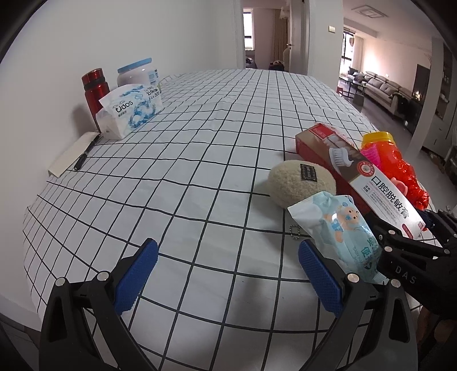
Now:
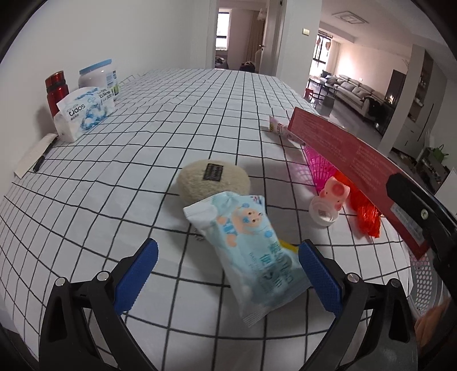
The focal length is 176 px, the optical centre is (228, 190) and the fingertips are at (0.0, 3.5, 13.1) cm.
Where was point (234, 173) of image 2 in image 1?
[324, 173]
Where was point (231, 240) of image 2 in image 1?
[339, 236]
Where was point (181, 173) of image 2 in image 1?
[275, 172]
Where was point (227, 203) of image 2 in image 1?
[328, 203]
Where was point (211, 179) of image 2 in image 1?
[309, 179]
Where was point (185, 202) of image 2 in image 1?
[280, 201]
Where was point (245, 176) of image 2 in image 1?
[331, 176]
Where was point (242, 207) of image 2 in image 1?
[342, 206]
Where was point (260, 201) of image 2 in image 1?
[351, 200]
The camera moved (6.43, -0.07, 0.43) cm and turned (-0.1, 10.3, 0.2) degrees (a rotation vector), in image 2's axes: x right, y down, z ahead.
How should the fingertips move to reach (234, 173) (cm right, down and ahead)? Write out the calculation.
In image 1: (324, 173)
Lens distortion: too large to triangulate
Estimated depth: about 17.5 cm
Right of the camera = (x - centre x) * depth / focal length = (234 - 228) * 17.5 / 176 = 0.6 cm
Down from the camera = (y - centre y) * depth / focal length = (173 - 190) * 17.5 / 176 = -1.7 cm
Offset = (right, down, depth) - fingertips = (0.6, -1.7, 17.5) - (0.0, 3.5, 13.1) = (0.6, -5.2, 4.4) cm
If I closed now, would that point be between the fingertips? no
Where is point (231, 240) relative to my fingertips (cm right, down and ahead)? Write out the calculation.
In image 1: (339, 236)
Lens distortion: too large to triangulate
Estimated depth: about 12.7 cm
Right of the camera = (x - centre x) * depth / focal length = (231 - 228) * 12.7 / 176 = 0.2 cm
Down from the camera = (y - centre y) * depth / focal length = (240 - 190) * 12.7 / 176 = 3.6 cm
Offset = (right, down, depth) - fingertips = (0.2, 3.6, 12.7) - (0.0, 3.5, 13.1) = (0.2, 0.1, -0.4) cm
If I closed now, would that point be between the fingertips? yes
